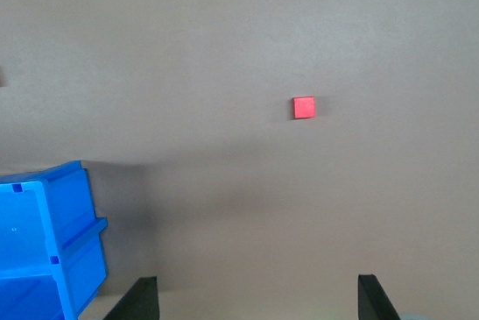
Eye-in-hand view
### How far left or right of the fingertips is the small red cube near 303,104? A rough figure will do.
0.05 meters to the right or so.

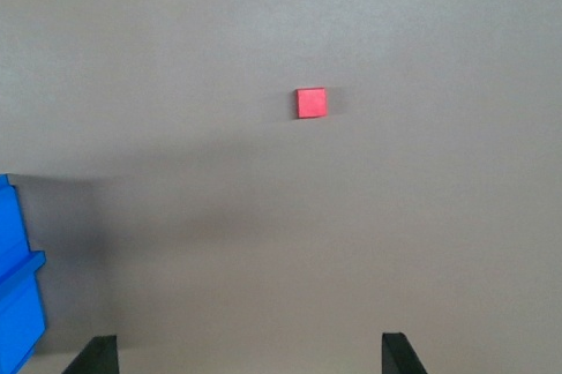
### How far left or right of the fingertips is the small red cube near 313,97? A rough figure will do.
0.06 meters to the right or so.

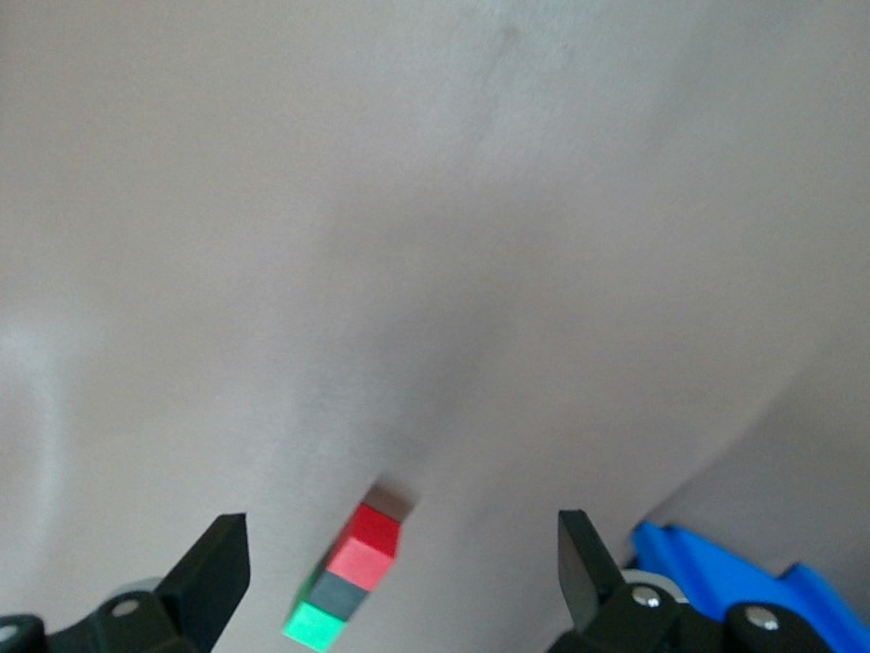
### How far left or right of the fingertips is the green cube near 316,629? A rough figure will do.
0.07 meters to the left or so.

